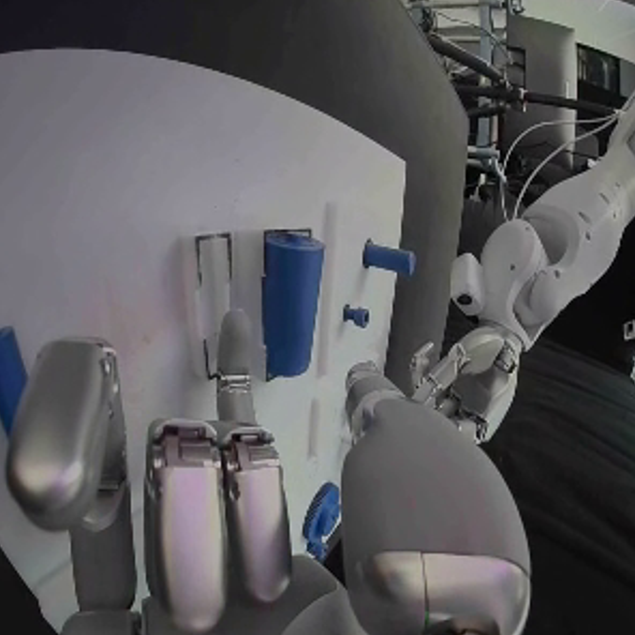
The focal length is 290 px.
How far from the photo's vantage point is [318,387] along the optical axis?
0.235 m

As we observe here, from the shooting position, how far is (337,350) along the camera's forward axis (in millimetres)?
244

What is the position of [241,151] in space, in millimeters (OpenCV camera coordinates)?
(-37, -70, 140)

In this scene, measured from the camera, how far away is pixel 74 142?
0.077 meters

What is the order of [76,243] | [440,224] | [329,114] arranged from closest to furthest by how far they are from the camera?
[76,243] < [329,114] < [440,224]

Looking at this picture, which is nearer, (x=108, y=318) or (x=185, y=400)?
(x=108, y=318)

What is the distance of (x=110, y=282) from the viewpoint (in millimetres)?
97

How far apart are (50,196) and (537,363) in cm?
242.2

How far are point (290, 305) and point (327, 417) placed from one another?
0.423ft

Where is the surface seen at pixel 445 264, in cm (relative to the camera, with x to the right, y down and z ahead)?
(25.8, -9.2, 56.3)

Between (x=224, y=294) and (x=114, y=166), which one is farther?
(x=224, y=294)

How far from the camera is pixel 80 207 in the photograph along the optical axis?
0.083m

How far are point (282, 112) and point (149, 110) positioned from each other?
8.0cm

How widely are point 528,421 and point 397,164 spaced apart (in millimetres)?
1646

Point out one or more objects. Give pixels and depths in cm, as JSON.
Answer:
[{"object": "blue block", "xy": [290, 301], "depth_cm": 14.6}]

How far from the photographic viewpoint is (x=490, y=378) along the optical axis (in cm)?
28.8

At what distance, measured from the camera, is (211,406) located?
0.148m

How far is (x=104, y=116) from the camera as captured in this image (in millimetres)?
84
